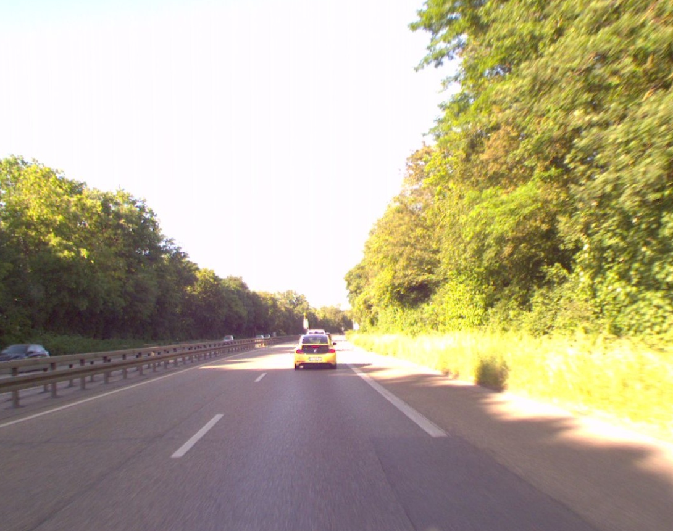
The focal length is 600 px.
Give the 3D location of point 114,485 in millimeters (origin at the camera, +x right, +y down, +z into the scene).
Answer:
(-2212, 2154, 5609)

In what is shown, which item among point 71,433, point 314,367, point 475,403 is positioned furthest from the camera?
point 314,367

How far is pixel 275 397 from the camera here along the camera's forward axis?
13.6 meters

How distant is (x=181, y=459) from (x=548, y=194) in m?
16.3

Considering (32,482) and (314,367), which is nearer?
(32,482)

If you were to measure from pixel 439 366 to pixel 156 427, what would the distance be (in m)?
15.8

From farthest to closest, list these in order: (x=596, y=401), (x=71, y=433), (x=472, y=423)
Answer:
(x=596, y=401) > (x=472, y=423) > (x=71, y=433)

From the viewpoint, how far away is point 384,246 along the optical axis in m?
46.0

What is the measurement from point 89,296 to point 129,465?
52.8 meters

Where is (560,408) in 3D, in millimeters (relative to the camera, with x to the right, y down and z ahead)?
(4374, 2824, 11899)

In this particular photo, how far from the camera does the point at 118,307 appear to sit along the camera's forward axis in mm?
59724

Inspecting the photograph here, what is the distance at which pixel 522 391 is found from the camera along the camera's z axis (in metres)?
14.2

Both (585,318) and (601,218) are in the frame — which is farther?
(585,318)

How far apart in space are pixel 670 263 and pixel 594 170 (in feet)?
11.0

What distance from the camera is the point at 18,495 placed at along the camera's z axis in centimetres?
523

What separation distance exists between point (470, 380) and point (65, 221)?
1932 inches

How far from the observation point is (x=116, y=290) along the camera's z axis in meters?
62.7

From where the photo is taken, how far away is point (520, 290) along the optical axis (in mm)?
25143

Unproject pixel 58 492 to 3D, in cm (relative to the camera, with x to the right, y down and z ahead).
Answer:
(-266, 214, 537)

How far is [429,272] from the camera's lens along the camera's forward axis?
43286 millimetres

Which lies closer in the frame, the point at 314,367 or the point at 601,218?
the point at 601,218

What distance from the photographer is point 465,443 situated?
798 centimetres

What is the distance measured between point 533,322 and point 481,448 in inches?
636
